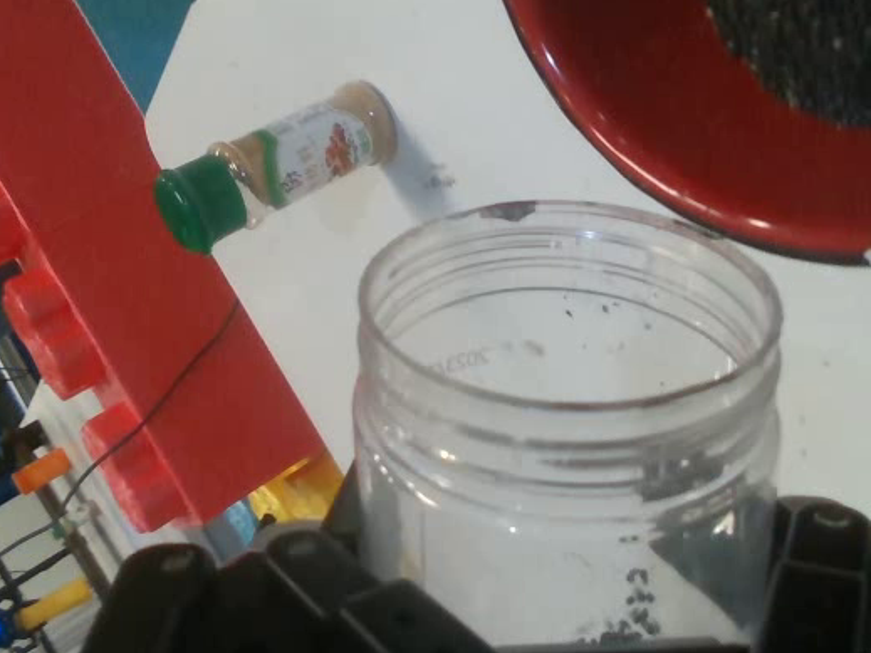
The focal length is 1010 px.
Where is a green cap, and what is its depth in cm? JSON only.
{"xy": [197, 195], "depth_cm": 39.0}
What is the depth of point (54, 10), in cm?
95.8
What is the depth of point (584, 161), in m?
0.342
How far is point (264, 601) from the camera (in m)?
0.134
